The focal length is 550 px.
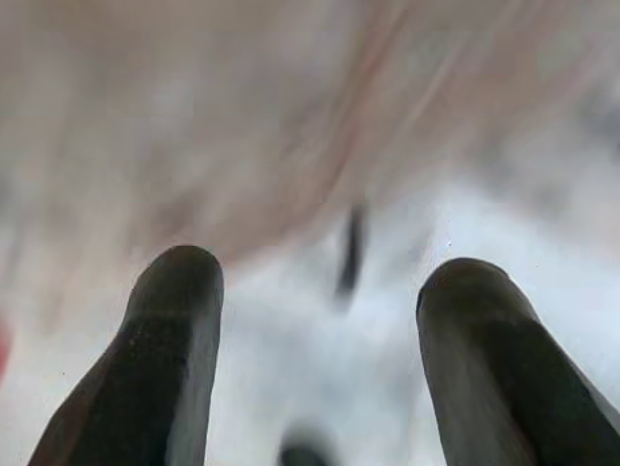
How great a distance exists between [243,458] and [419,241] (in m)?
0.35

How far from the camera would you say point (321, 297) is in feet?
2.26

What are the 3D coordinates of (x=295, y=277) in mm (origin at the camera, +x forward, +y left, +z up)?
(691, 19, -56)

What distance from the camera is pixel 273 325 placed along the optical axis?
0.67m

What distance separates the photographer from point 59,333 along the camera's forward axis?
2.113 feet

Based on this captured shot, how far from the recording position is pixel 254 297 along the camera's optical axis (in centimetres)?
67.9

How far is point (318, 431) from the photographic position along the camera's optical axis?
64.7 centimetres

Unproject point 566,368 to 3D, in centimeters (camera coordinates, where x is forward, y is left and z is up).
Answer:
(8.2, -3.9, -2.0)

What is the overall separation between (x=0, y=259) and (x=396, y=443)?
0.54m

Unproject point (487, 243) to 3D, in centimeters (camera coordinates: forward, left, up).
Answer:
(74.4, -23.8, -1.5)

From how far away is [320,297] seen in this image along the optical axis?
2.258 feet

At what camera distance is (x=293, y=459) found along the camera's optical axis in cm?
63.4

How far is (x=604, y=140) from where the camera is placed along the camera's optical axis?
2.734 ft

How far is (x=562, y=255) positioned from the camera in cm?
76.5

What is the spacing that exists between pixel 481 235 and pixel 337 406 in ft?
0.98
